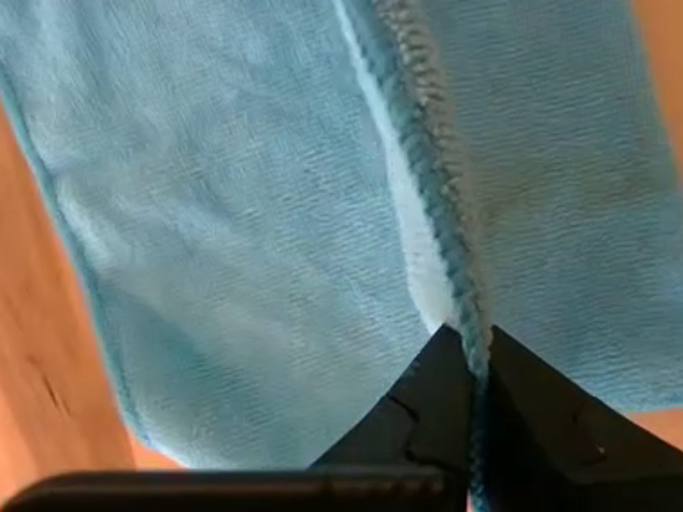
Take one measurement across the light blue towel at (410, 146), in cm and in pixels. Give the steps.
Real size: about 20.5 cm
Edge pixels: (47, 205), (655, 107)
Size in the image = sqrt((655 - 47)^2 + (205 - 107)^2) = 616 px
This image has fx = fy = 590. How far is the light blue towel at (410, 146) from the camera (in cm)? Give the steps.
Depth = focal length * real size / size in the image = 590 * 20.5 / 616 = 19.6 cm
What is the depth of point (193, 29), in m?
0.187
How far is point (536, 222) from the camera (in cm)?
19.5
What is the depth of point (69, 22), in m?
0.186
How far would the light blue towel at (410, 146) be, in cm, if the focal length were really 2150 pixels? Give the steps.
Depth = focal length * real size / size in the image = 2150 * 20.5 / 616 = 71.6 cm
